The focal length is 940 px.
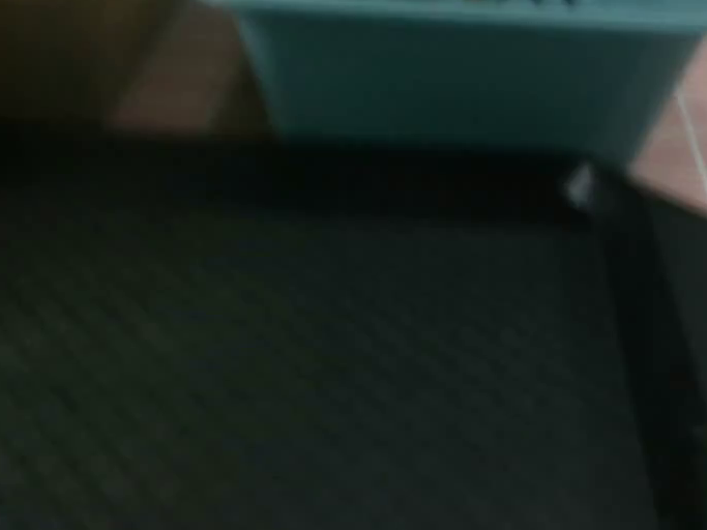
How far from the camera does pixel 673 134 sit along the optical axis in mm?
454

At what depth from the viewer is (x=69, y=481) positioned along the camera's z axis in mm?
280

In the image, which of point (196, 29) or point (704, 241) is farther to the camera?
point (196, 29)

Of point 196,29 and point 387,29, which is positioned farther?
point 196,29

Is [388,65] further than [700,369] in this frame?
Yes

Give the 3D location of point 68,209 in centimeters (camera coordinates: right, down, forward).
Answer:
(-11.2, -2.2, 38.7)

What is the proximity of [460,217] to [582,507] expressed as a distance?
14.7cm

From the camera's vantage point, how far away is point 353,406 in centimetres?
29.9

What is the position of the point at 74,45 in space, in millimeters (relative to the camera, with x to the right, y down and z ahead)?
(-112, -89, 394)

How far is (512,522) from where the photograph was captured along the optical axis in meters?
0.263

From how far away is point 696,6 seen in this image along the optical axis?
0.400 m

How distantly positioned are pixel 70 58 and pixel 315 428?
0.201 metres

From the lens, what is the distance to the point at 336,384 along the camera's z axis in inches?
12.09

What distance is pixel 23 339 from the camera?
0.328 metres

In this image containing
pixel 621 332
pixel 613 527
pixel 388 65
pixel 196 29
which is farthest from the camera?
pixel 196 29

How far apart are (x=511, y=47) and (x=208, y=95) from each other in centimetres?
16.7

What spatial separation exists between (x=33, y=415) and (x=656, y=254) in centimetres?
21.4

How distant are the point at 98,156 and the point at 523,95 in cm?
18.3

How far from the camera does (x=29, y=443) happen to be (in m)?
0.292

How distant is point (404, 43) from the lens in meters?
0.367

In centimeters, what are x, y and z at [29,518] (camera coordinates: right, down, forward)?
(-8.8, 6.9, 27.1)

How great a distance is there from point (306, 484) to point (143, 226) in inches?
5.73

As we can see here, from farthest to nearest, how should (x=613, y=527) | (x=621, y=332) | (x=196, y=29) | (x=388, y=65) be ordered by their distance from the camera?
(x=196, y=29) → (x=388, y=65) → (x=621, y=332) → (x=613, y=527)
